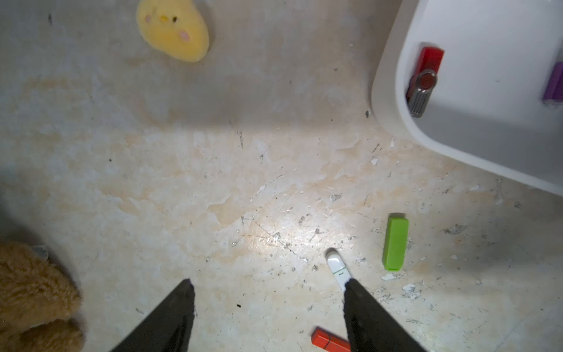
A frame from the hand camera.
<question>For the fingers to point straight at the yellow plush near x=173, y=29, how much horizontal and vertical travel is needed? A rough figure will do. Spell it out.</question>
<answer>left nine centimetres, up twelve centimetres</answer>
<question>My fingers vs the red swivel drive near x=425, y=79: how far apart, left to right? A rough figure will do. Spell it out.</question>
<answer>right thirteen centimetres</answer>
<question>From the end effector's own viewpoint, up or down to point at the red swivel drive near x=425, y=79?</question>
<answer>up</answer>
